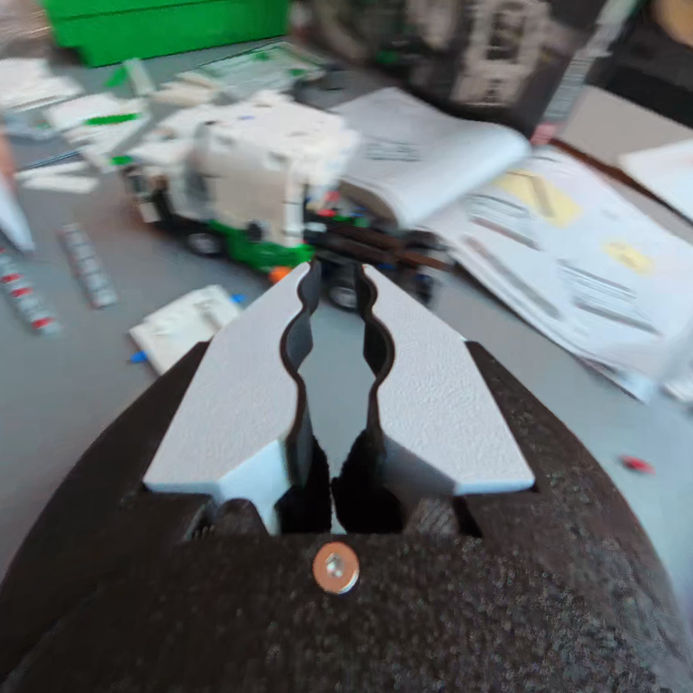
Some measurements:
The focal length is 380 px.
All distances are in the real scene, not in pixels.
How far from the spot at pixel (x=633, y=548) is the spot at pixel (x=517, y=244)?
About 10.3 in
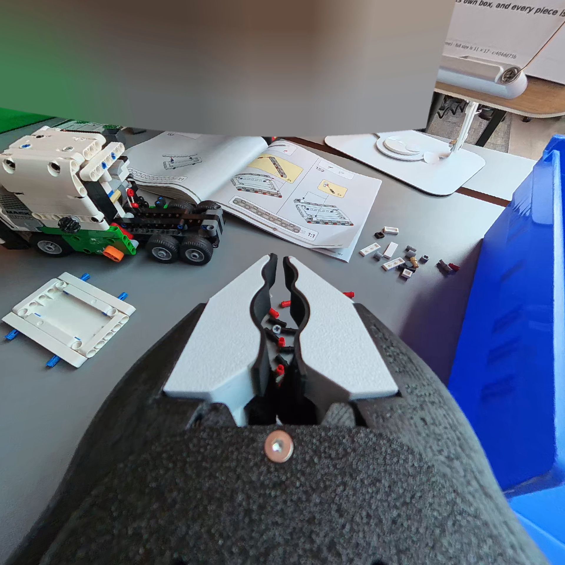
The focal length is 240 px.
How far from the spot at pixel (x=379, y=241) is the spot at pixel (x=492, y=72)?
About 6.8 in
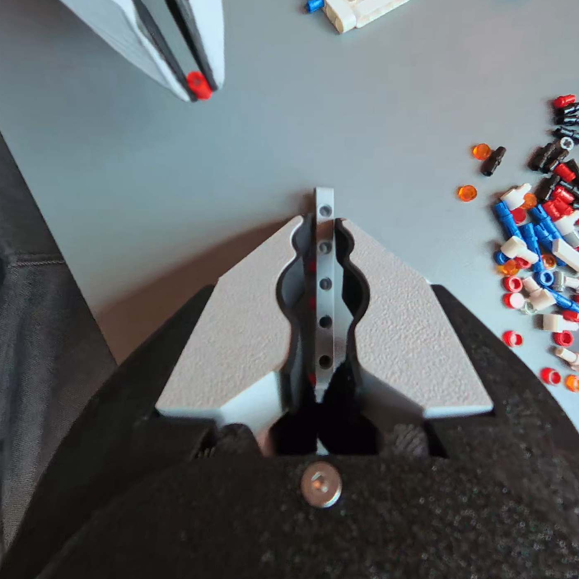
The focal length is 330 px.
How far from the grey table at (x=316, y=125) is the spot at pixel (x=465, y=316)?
About 4.7 in
